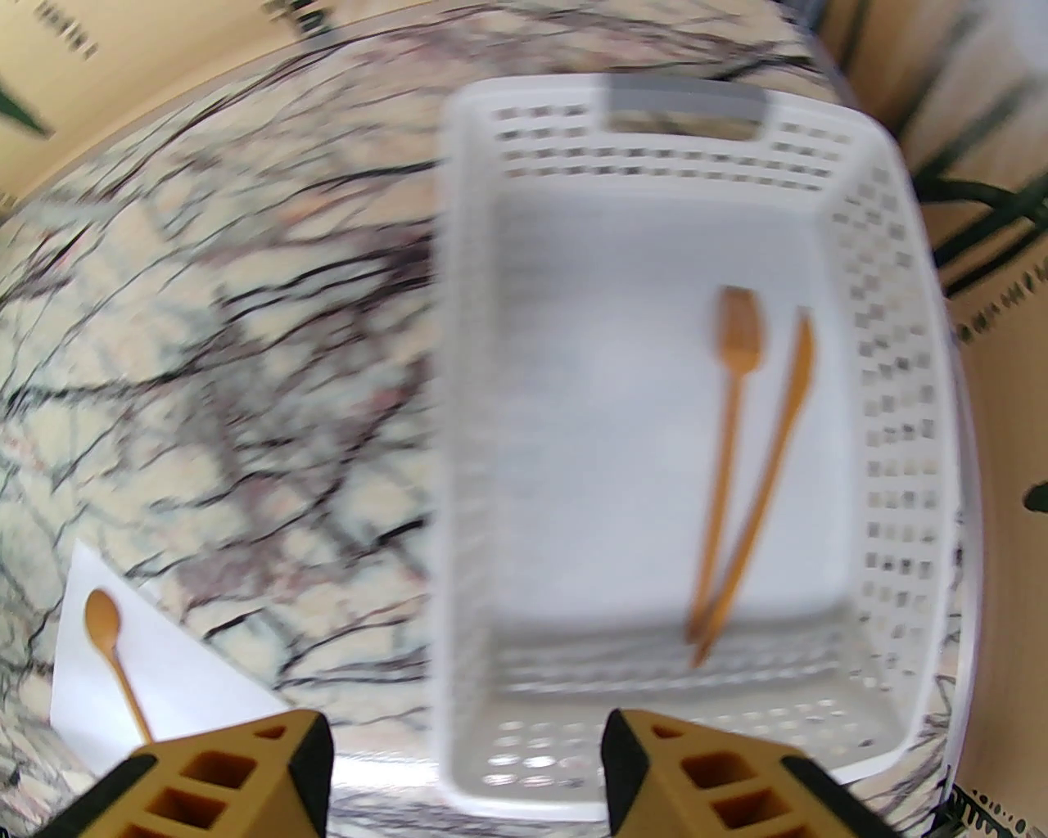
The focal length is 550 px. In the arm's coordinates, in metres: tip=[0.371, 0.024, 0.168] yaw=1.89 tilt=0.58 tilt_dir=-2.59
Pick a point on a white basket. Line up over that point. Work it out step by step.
White basket: at (587, 251)
Where the gripper would land: (529, 557)
Offset right in the image ≈ 0.031 m
Offset up in the image ≈ 0.149 m
Image right, in the arm's axes = (cos(yaw), sin(yaw)) = (cos(1.89), sin(1.89)) = (-0.314, 0.949)
Image up, in the arm's axes = (-sin(yaw), cos(yaw)) = (-0.949, -0.314)
Move = offset right × image right + offset up × image up = 0.031 × (-0.314, 0.949) + 0.149 × (-0.949, -0.314) = (-0.151, -0.017) m
New position = tip + move = (0.371, 0.024) + (-0.151, -0.017) = (0.220, 0.007) m
Distance to move = √((-0.151)² + (-0.017)²) = 0.152 m
Lined up already (within 0.02 m)? 0.152 ≥ 0.02, so no
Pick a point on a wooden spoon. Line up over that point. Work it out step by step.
Wooden spoon: at (100, 612)
Where the gripper would land: (529, 557)
Offset right in the image ≈ -0.279 m
Offset up in the image ≈ -0.060 m
Image right, in the arm's axes = (cos(yaw), sin(yaw)) = (cos(1.89), sin(1.89)) = (-0.314, 0.949)
Image up, in the arm's axes = (-sin(yaw), cos(yaw)) = (-0.949, -0.314)
Move = offset right × image right + offset up × image up = -0.279 × (-0.314, 0.949) + (-0.060) × (-0.949, -0.314) = (0.145, -0.246) m
New position = tip + move = (0.371, 0.024) + (0.145, -0.246) = (0.516, -0.222) m
Distance to move = √(0.145² + (-0.246)²) = 0.286 m
Lined up already (within 0.02 m)? 0.286 ≥ 0.02, so no
